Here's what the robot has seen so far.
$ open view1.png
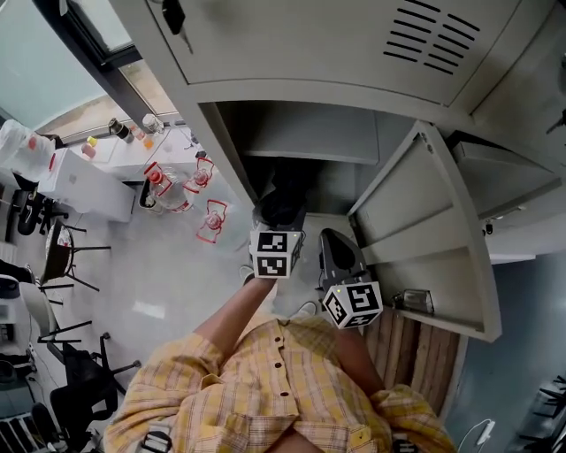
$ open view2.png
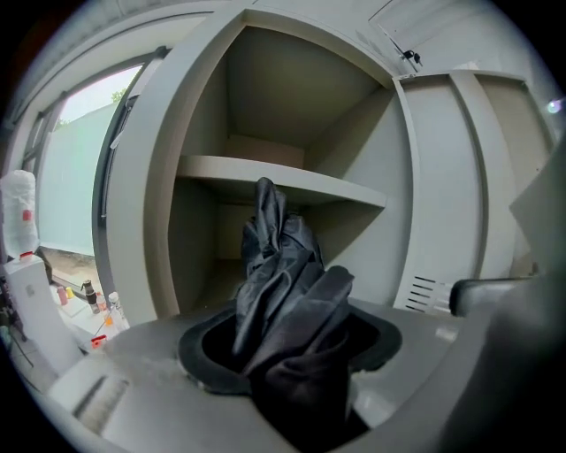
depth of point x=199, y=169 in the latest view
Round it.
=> 4 inches
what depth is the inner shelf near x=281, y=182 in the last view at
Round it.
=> 5 inches
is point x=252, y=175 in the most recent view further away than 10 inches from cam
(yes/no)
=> No
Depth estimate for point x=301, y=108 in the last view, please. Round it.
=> 10 inches
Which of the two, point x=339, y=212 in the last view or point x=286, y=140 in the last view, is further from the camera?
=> Point x=286, y=140 in the last view
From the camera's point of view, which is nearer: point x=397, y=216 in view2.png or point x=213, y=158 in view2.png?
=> Point x=213, y=158 in view2.png
